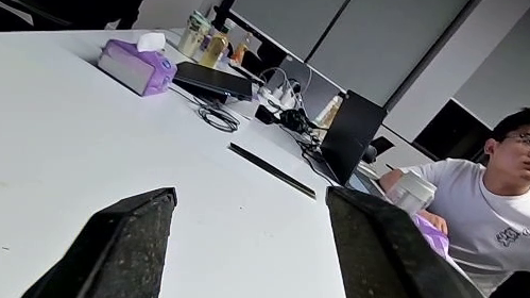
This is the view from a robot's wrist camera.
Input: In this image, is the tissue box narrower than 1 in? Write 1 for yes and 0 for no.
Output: 0
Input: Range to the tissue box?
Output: 21.3 in
